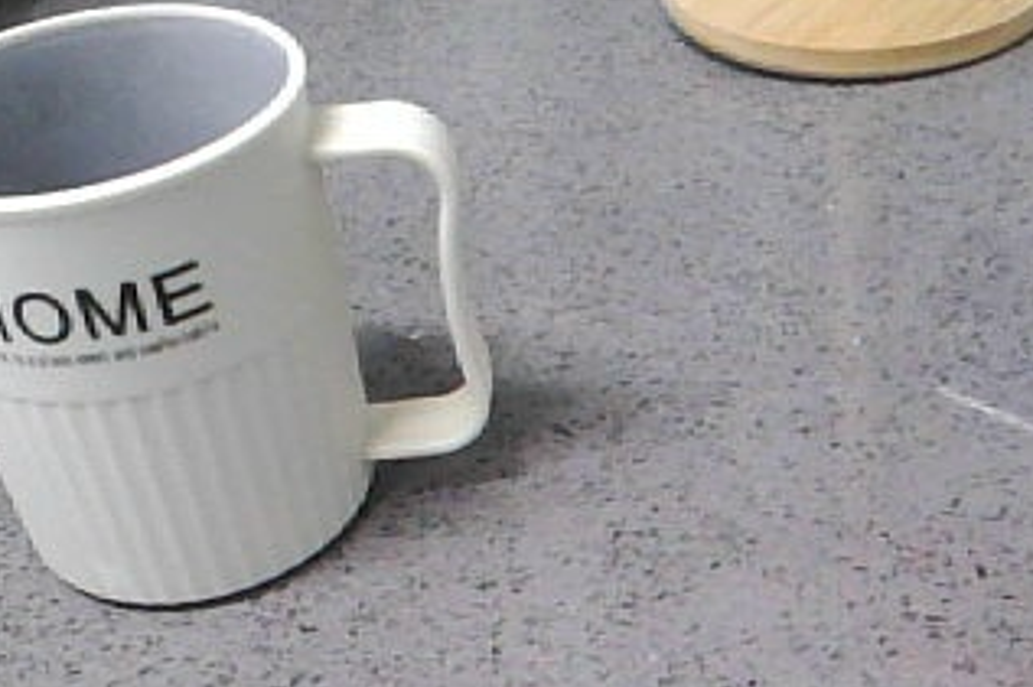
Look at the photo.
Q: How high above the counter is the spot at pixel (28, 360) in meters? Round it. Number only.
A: 0.06
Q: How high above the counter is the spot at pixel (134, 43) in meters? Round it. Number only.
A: 0.09
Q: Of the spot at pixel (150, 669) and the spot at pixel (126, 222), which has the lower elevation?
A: spot at pixel (150, 669)
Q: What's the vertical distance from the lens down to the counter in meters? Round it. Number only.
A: 0.22
